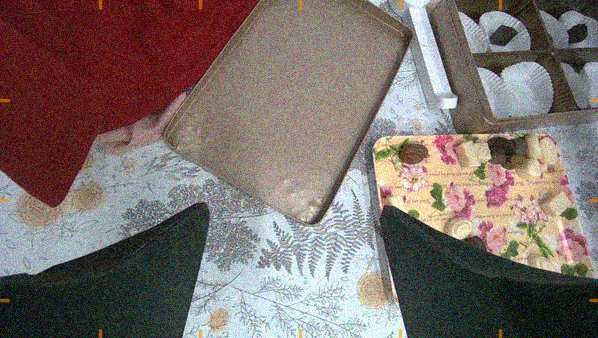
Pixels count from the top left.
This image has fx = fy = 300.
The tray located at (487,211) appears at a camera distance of 15.7in.
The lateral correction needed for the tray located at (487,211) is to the right.
